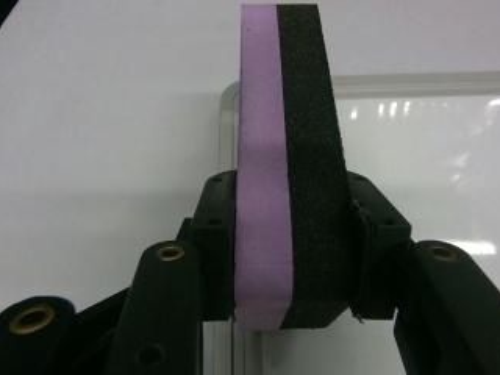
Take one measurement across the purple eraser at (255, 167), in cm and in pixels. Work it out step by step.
Real span ~ 1.1 cm
Edges: (238, 167), (286, 167)
Apparent span = 286 - 238 = 48 px
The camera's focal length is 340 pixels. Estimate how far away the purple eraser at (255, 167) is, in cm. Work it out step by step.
Distance = focal length * real span / apparent span = 340 * 1.1 / 48 = 7.8 cm
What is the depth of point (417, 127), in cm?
17.4
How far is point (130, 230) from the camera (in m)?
0.156
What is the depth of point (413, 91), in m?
0.186
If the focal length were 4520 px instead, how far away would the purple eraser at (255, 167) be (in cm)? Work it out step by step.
Distance = focal length * real span / apparent span = 4520 * 1.1 / 48 = 103.6 cm
